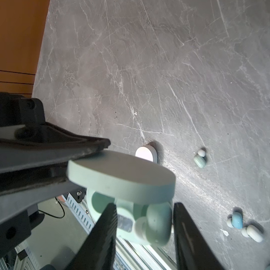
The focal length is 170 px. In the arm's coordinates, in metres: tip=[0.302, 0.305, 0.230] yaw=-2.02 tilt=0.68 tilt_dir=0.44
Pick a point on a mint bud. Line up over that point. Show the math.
Mint bud: at (157, 225)
Going straight down, the gripper lands at: (149, 204)
Gap right in the image ~ 0.005 m
Gap up in the image ~ -0.010 m
Image right, in the arm's axes = (cos(yaw), sin(yaw)) = (cos(-2.02), sin(-2.02)) = (-0.434, -0.901)
Image up, in the arm's axes = (-sin(yaw), cos(yaw)) = (0.901, -0.434)
Move = gap right * image right + gap up * image up = 0.005 * (-0.434, -0.901) + (-0.010) * (0.901, -0.434) = (-0.011, 0.000) m
New position = tip + move = (0.302, 0.305) + (-0.011, 0.000) = (0.291, 0.305) m
Length of the move = sqrt((-0.011)**2 + 0.000**2) = 0.011 m
Lined up already (within 0.02 m)? 0.011 < 0.02, so yes
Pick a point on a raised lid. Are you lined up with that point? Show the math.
Raised lid: at (120, 175)
Going straight down, the gripper lands at: (149, 204)
Gap right in the image ~ 0.001 m
Gap up in the image ~ 0.026 m
Image right, in the arm's axes = (cos(yaw), sin(yaw)) = (cos(-2.02), sin(-2.02)) = (-0.434, -0.901)
Image up, in the arm's axes = (-sin(yaw), cos(yaw)) = (0.901, -0.434)
Move = gap right * image right + gap up * image up = 0.001 * (-0.434, -0.901) + 0.026 * (0.901, -0.434) = (0.023, -0.012) m
New position = tip + move = (0.302, 0.305) + (0.023, -0.012) = (0.325, 0.293) m
Length of the move = sqrt(0.023**2 + (-0.012)**2) = 0.026 m
Lined up (within 0.02 m)? 0.026 >= 0.02, so no
